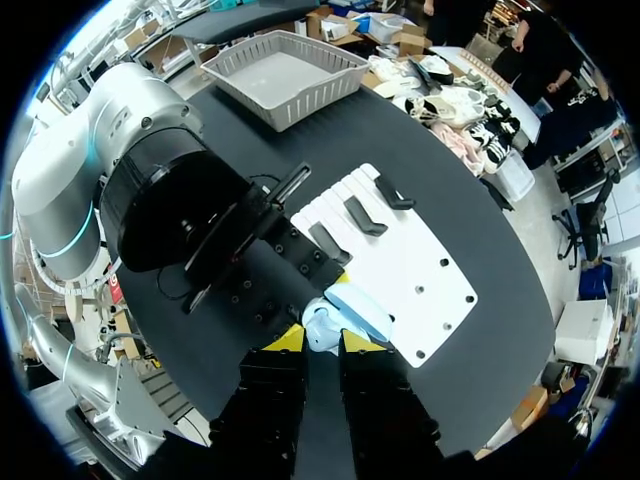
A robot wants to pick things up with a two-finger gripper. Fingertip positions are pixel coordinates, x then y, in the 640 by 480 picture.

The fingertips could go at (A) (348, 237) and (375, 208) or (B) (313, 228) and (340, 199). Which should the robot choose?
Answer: A

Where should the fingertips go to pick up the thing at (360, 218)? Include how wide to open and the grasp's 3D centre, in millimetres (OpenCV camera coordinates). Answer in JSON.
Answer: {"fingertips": [[350, 230], [371, 212]], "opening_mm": 43, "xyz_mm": [52, -42, 294]}

